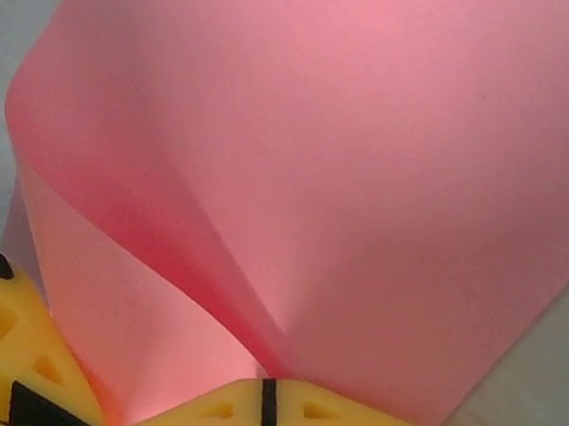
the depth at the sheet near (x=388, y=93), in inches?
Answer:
3.1 in
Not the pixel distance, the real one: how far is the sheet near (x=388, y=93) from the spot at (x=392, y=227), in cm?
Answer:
1.9 cm
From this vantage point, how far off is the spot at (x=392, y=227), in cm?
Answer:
8.3 cm
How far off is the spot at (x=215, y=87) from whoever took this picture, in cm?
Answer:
9.5 cm
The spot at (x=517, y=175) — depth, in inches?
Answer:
2.8 in
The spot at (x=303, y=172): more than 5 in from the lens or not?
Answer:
No
